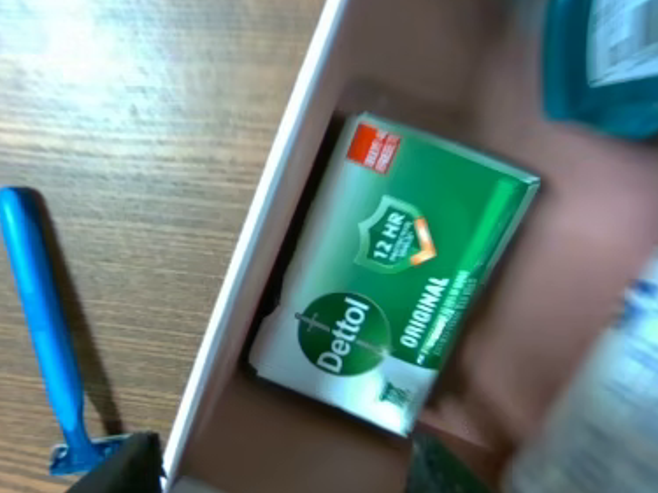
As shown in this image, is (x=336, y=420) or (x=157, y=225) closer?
(x=336, y=420)

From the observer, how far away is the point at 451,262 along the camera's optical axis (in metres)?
0.163

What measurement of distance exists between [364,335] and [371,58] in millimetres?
87

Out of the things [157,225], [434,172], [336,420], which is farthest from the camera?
[157,225]

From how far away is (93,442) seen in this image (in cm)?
21.9

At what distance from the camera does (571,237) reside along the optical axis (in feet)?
0.622

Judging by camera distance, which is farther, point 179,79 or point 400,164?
point 179,79

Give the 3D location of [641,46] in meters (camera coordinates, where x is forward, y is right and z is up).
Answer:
(0.123, 0.064, 0.041)

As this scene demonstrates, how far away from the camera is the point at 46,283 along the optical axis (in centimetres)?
19.9

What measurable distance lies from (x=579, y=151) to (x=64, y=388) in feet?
0.637

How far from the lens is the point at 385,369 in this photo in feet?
0.560

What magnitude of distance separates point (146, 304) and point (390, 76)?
118 mm

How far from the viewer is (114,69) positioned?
0.629 feet

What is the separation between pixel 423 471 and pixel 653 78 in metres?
0.092

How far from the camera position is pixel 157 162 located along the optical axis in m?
0.197

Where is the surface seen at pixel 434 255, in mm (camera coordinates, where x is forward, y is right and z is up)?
(163, 29, -3)

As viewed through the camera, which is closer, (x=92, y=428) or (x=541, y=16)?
(x=541, y=16)

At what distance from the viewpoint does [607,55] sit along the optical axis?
138 mm

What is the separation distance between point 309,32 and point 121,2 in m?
0.064

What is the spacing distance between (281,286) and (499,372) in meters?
0.085

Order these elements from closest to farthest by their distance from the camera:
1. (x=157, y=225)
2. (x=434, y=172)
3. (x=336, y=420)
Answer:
(x=434, y=172) < (x=336, y=420) < (x=157, y=225)

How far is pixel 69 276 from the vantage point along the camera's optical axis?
8.21 inches

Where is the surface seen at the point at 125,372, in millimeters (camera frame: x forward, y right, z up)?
(215, -79, -49)
